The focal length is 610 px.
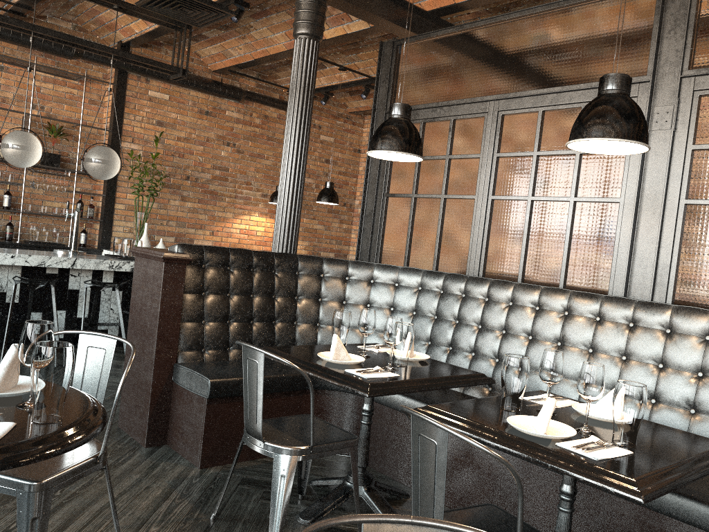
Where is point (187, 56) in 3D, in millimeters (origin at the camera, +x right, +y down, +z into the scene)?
(-1764, -2218, 6503)

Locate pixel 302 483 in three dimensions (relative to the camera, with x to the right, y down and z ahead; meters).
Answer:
(-0.26, 1.11, 3.12)

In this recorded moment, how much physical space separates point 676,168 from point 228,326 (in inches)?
111

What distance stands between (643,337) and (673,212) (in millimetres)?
824

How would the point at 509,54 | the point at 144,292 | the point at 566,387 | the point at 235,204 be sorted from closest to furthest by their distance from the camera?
the point at 566,387, the point at 144,292, the point at 509,54, the point at 235,204

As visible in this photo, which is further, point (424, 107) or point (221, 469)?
point (424, 107)

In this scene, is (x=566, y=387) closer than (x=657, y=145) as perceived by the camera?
Yes

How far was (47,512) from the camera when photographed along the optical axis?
1.99 metres

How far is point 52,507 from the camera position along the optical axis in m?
2.75

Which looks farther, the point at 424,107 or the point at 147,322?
the point at 424,107

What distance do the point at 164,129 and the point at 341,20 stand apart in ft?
10.3

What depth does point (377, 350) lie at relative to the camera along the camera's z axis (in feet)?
10.9

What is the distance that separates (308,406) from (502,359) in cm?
122

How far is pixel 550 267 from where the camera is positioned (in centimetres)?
401

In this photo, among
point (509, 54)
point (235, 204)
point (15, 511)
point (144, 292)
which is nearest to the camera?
point (15, 511)

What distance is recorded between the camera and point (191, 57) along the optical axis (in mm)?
8331

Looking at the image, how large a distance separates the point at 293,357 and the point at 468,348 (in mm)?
1320

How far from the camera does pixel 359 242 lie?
537 centimetres

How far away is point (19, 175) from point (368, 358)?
20.4 ft

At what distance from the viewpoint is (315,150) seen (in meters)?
9.86

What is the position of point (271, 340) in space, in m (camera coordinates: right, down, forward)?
(-0.56, 0.50, 4.13)

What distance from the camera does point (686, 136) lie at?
3.40 meters

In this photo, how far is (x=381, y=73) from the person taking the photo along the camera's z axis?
17.5 feet
